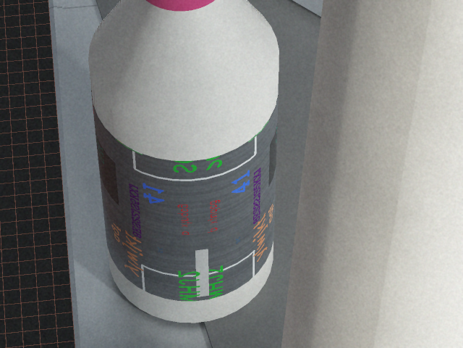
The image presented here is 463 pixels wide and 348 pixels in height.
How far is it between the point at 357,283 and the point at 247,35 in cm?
22.5

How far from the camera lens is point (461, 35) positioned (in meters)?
0.309

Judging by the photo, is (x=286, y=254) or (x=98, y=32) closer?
(x=98, y=32)

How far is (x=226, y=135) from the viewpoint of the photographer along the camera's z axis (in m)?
0.577

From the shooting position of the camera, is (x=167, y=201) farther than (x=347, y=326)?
Yes

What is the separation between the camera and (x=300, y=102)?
726mm

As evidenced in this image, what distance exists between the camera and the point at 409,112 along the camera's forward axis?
1.060ft

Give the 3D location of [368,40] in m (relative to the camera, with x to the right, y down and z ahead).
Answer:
(0.025, -0.024, 0.323)

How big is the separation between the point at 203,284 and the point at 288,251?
52 mm

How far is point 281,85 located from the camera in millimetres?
731

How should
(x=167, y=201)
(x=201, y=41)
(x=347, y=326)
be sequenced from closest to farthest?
(x=347, y=326)
(x=201, y=41)
(x=167, y=201)

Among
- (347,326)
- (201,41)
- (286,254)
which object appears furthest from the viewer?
(286,254)

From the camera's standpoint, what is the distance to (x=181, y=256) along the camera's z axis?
626 millimetres

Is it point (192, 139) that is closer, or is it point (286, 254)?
point (192, 139)

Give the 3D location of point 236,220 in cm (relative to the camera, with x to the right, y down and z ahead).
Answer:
(0.2, 1.6, 61.8)

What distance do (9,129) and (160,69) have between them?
3.308ft

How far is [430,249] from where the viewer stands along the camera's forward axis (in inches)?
13.38

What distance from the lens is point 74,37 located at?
29.54 inches

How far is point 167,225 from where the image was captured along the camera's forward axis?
24.12 inches

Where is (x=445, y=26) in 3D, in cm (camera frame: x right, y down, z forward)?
(3.7, -2.6, 30.9)

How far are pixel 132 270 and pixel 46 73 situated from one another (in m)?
0.964

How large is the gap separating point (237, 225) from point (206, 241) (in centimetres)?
1.2

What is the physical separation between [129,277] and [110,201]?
0.130 feet
